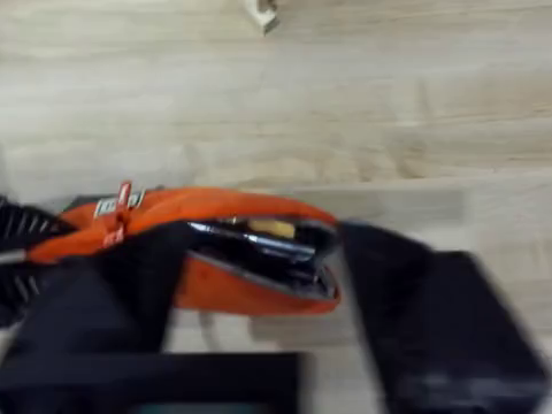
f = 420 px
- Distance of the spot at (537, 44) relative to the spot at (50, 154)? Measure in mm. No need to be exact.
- 440 mm
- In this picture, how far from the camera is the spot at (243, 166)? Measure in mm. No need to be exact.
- 364 mm
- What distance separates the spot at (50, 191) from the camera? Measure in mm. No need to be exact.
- 363 mm
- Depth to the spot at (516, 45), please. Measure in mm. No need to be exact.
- 373 mm
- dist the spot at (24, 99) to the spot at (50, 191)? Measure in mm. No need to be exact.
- 89 mm
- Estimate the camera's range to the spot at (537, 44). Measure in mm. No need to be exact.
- 373 mm
